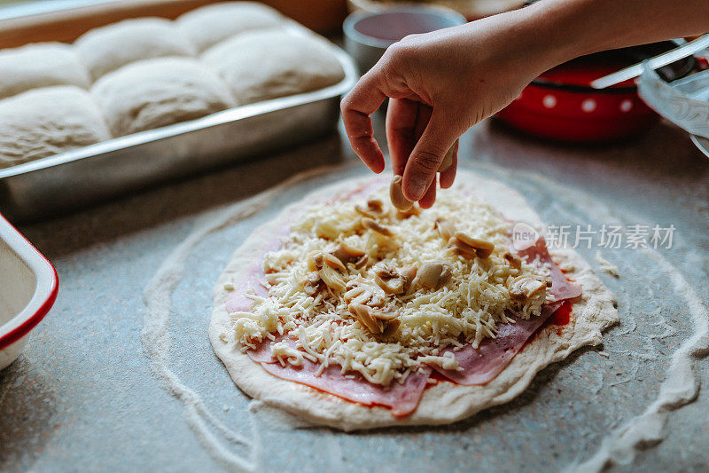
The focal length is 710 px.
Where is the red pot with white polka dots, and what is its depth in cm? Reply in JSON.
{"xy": [587, 104], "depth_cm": 66.3}
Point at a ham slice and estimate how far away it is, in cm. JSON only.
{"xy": [346, 384], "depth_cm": 45.9}
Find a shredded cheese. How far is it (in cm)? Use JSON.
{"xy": [411, 309], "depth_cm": 48.8}
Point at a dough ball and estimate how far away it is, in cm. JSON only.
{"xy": [159, 93], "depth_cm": 64.1}
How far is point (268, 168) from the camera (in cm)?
70.1
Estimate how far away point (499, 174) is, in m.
0.681
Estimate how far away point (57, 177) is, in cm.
59.0
